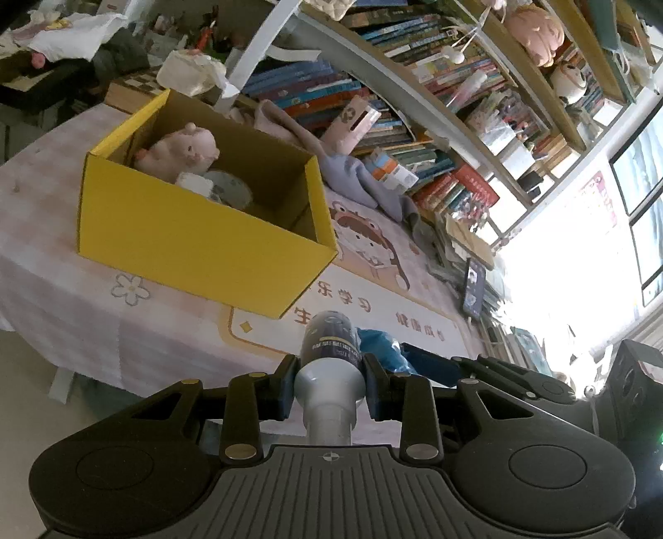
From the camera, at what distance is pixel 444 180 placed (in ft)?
2.876

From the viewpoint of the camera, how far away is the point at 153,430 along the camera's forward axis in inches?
2.41

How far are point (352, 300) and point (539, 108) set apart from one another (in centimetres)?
90.6

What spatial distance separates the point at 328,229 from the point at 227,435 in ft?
0.844

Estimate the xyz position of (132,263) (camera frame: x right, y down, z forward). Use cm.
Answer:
(-19.2, -2.2, 25.1)

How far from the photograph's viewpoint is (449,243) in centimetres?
77.2

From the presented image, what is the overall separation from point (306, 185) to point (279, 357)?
224 millimetres

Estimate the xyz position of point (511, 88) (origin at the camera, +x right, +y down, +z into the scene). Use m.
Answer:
(0.528, -0.588, 0.662)

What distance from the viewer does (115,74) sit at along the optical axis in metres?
0.428

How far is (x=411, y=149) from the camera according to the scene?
81.2 cm

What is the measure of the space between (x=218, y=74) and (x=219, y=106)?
0.199m

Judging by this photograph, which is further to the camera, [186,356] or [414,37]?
[414,37]

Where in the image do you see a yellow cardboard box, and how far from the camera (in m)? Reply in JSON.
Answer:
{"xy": [194, 245], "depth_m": 0.249}

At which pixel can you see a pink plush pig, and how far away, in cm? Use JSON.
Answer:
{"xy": [182, 151], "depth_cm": 30.0}

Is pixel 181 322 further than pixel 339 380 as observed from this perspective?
Yes

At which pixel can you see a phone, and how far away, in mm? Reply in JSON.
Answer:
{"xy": [473, 287], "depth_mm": 729}

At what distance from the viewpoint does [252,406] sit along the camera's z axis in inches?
3.08

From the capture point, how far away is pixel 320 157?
2.095ft

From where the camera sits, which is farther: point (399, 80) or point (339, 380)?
point (399, 80)

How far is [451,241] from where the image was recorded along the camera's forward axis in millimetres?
769
